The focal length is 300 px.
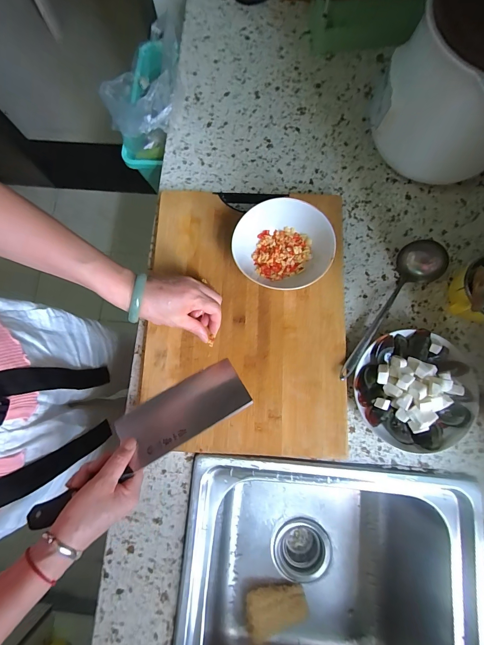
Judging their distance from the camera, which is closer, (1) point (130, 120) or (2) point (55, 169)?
(1) point (130, 120)

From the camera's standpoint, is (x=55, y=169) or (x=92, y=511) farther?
(x=55, y=169)

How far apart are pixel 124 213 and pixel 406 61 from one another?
1.30 m

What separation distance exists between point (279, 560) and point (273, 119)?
83.3 cm

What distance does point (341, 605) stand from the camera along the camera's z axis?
57.4 cm

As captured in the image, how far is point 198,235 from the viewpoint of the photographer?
0.48 m

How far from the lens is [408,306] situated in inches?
18.69

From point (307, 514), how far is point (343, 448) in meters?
0.30

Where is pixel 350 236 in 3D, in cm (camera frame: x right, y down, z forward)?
(17.9, -14.2, 50.0)

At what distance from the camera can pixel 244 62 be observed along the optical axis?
56.9 centimetres

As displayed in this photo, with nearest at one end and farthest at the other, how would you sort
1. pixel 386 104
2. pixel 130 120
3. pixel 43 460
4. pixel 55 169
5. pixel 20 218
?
pixel 20 218
pixel 43 460
pixel 386 104
pixel 130 120
pixel 55 169

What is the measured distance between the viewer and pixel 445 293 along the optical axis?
1.565ft

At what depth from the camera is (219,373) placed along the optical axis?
1.705 feet

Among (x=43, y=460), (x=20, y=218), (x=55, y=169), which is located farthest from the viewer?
(x=55, y=169)

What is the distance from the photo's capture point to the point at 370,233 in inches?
19.68

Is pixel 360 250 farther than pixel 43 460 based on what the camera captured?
Yes

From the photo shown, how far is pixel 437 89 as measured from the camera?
1.216ft

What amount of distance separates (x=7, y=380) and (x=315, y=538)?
62.1cm

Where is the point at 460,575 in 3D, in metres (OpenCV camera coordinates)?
(0.299, 0.347, 0.417)

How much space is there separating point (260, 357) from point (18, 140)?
1399 mm

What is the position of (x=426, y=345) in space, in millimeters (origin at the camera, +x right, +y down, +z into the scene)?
(261, 33, 432)

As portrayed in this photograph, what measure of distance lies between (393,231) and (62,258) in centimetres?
48.1

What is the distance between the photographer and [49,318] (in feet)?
1.56
